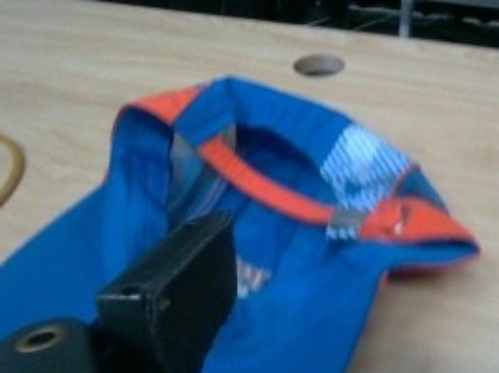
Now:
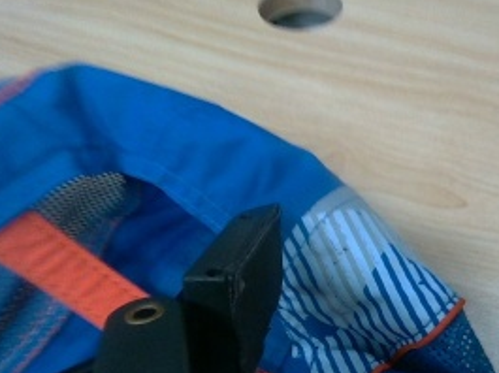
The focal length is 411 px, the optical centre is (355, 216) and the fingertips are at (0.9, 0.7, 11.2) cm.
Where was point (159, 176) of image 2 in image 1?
[270, 123]
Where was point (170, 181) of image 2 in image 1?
[276, 125]
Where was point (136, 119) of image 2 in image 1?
[259, 99]
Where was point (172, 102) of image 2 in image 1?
[275, 96]
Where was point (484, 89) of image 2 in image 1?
[433, 101]
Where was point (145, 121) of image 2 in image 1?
[264, 100]
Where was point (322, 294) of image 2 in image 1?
[353, 167]
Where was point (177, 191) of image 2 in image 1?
[280, 129]
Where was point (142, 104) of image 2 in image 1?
[262, 93]
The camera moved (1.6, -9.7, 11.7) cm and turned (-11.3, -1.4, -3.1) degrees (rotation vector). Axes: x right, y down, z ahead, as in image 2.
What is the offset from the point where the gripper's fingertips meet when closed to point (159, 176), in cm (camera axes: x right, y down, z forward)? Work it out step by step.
Match in image 1: (270, 123)
Lens distortion: small
With the camera's turn undone = (270, 123) rotated by (11.3, 1.4, 3.1) degrees = (283, 29)
Disparity in y = 29 - 176 = -147 px
Pixels from centre = 29 - 216 = -187 px
Depth = (focal length × move down - pixels from centre × move ahead) / disparity = (411 × (-9.7) - (-187) × 11.7) / (-147) = (-3986.7 - (-2187.9)) / (-147) = -1798.8 / (-147) = 12.2 cm
Right of the camera = (x - centre x) × depth / focal length = (159 - 355) × 12.2 / 411 = -5.8 cm
Down from the camera = (y - centre y) × depth / focal length = (176 - 216) × 12.2 / 411 = -1.2 cm
From the fingertips = (right, down, depth) - fingertips = (-5.8, -1.2, 12.2) - (0.9, 0.7, 11.2) = (-6.7, -1.9, 1.0) cm
Between the fingers? no
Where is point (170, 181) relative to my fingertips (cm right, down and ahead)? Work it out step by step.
Match in image 1: (276, 125)
Lens distortion: small
With the camera's turn undone = (276, 125) rotated by (11.3, 1.4, 3.1) degrees = (289, 31)
Disparity in y = 31 - 181 = -150 px
Pixels from centre = 31 - 216 = -185 px
Depth = (focal length × move down - pixels from centre × move ahead) / disparity = (411 × (-9.7) - (-185) × 11.7) / (-150) = (-3986.7 - (-2164.5)) / (-150) = -1822.2 / (-150) = 12.1 cm
Right of the camera = (x - centre x) × depth / focal length = (170 - 355) × 12.1 / 411 = -5.4 cm
Down from the camera = (y - centre y) × depth / focal length = (181 - 216) × 12.1 / 411 = -1.0 cm
From the fingertips = (right, down, depth) - fingertips = (-5.4, -1.0, 12.1) - (0.9, 0.7, 11.2) = (-6.3, -1.7, 0.9) cm
Between the fingers? no
